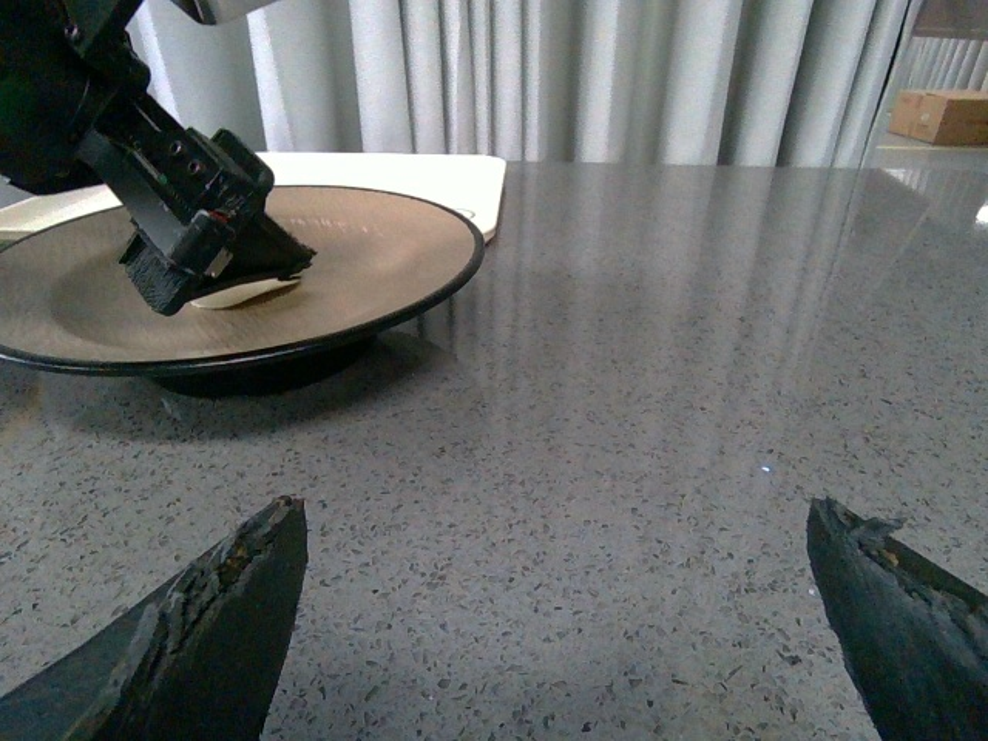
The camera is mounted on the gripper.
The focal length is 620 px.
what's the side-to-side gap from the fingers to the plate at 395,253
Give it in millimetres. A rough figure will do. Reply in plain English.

62 mm to the left or so.

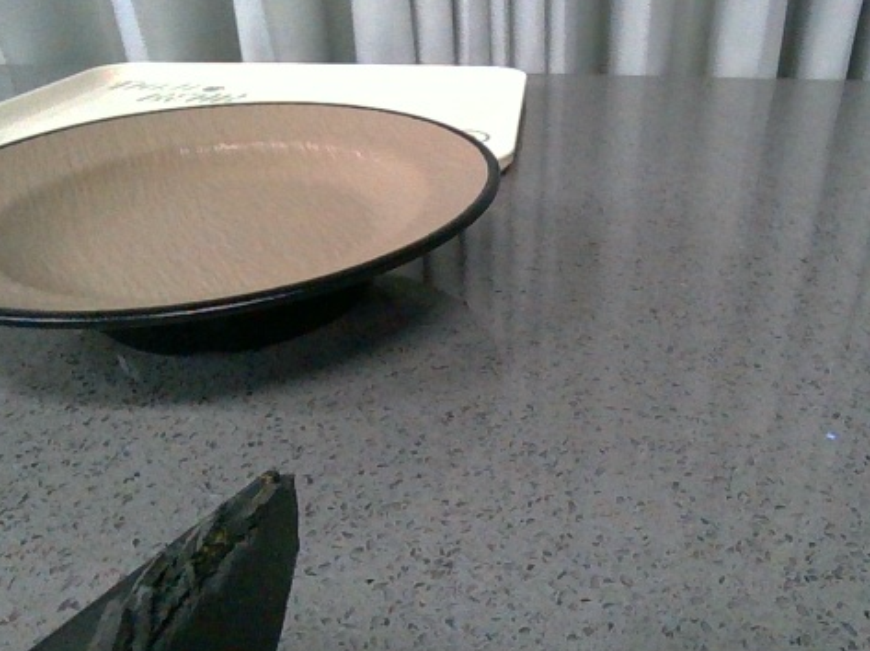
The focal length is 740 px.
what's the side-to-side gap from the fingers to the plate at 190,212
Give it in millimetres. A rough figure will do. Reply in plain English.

159 mm to the left or so.

